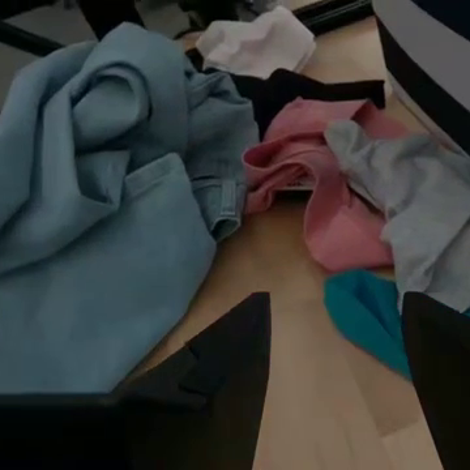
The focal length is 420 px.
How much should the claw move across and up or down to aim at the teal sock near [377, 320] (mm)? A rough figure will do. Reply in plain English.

Adjust 50 mm right and 112 mm down.

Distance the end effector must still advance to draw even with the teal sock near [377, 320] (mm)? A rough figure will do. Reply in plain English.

Approx. 175 mm.

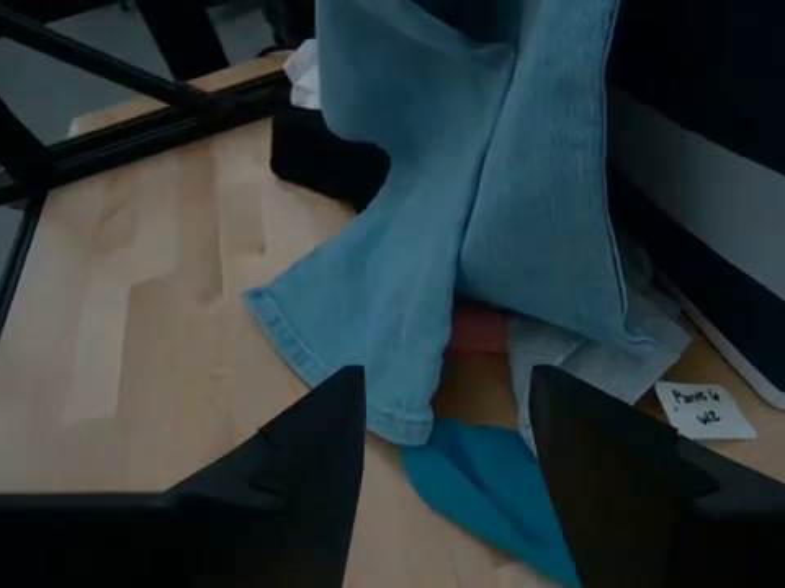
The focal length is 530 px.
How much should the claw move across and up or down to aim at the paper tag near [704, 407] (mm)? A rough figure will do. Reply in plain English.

Adjust 168 mm right and 113 mm down.

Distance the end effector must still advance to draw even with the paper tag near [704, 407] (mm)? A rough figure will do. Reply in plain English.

Approx. 168 mm.

